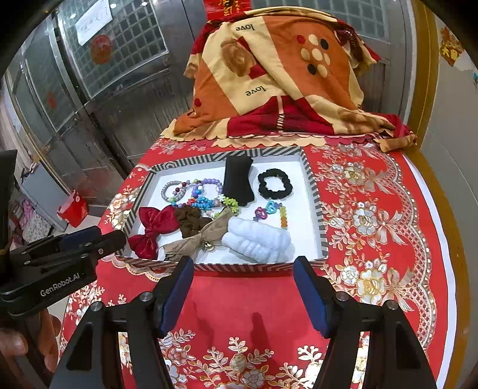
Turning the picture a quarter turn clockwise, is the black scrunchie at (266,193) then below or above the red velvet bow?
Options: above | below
below
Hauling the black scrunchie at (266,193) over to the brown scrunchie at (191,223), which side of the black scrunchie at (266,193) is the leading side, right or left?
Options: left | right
left
